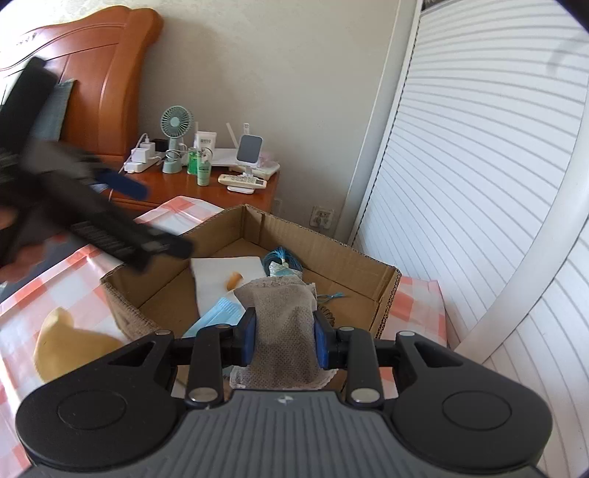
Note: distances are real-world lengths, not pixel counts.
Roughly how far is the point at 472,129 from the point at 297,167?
2.258 feet

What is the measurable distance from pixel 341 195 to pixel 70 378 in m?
1.067

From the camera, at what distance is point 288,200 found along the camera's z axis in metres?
1.075

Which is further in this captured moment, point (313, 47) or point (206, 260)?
point (313, 47)

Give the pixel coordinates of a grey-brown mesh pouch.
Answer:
(285, 331)

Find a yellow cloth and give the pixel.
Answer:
[70,348]

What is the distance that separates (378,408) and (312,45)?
999 millimetres

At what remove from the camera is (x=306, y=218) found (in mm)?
1119

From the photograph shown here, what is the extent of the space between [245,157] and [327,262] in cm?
48.0

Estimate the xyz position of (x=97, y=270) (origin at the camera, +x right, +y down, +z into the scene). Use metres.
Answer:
(-0.279, 0.026, 0.337)

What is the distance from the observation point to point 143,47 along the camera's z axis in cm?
61.3

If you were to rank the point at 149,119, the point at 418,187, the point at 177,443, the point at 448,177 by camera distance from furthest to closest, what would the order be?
1. the point at 149,119
2. the point at 418,187
3. the point at 448,177
4. the point at 177,443

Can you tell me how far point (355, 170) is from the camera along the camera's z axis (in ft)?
3.209

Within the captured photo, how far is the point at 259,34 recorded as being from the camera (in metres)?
0.706

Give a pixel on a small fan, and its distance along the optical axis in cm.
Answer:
(177, 125), 72.9 cm

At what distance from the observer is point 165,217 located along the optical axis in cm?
47.9

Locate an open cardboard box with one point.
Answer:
[383, 294]

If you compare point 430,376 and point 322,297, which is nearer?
point 430,376

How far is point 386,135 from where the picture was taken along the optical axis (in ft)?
2.732

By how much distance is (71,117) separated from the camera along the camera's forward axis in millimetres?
662

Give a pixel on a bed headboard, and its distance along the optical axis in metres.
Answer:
[99, 74], 0.614 metres

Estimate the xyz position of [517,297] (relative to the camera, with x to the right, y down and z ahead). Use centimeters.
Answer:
(26.2, 5.1, 22.1)
